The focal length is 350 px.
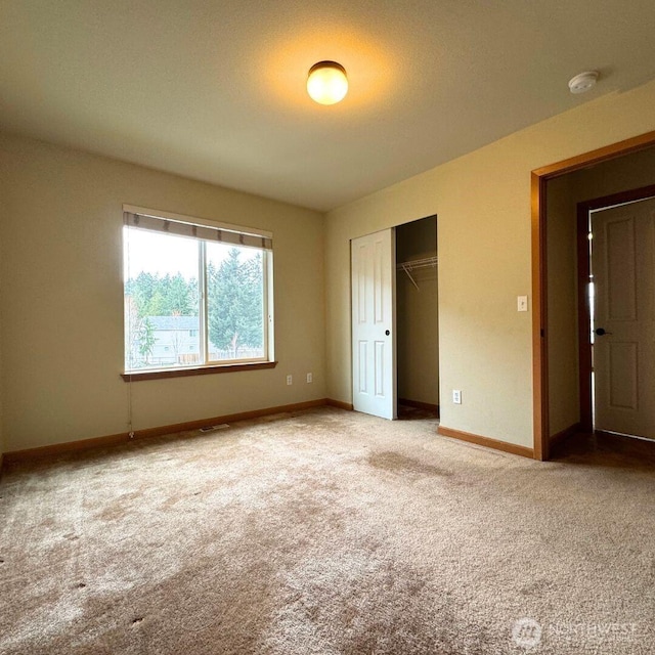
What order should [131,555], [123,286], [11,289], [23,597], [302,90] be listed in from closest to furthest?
1. [23,597]
2. [131,555]
3. [302,90]
4. [11,289]
5. [123,286]

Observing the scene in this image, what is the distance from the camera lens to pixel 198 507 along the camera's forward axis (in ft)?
6.49

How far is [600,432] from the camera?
3316mm

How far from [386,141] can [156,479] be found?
3.09 m

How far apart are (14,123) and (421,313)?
13.9 feet

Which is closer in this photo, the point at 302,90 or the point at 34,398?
the point at 302,90

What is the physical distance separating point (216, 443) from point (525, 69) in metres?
3.50

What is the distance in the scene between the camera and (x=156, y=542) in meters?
1.64

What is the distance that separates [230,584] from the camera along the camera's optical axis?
137 centimetres

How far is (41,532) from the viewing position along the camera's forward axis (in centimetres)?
174

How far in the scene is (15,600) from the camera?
51.1 inches

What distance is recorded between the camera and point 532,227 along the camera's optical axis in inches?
105

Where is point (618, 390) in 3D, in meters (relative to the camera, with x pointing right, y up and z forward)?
(2.69, -0.58, 3.21)

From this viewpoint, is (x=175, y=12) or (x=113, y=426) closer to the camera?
(x=175, y=12)

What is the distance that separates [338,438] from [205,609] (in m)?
2.04

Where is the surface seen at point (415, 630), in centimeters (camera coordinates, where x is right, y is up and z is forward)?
(29, -100, 114)

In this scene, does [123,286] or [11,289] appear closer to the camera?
[11,289]

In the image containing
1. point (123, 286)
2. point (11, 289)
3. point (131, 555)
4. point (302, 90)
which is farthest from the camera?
point (123, 286)

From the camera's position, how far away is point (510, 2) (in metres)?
1.63

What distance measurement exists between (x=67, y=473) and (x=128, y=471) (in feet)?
1.38

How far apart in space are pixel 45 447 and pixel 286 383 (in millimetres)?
2332

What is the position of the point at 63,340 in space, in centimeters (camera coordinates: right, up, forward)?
(-222, -11, 292)

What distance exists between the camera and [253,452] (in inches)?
112
